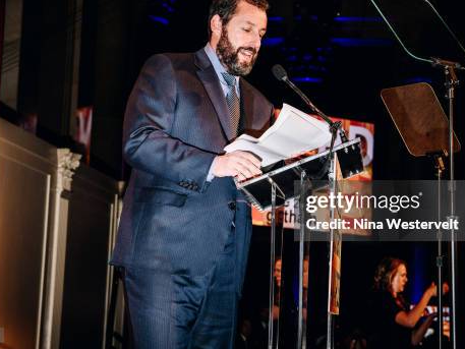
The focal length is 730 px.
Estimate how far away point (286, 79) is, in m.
2.127
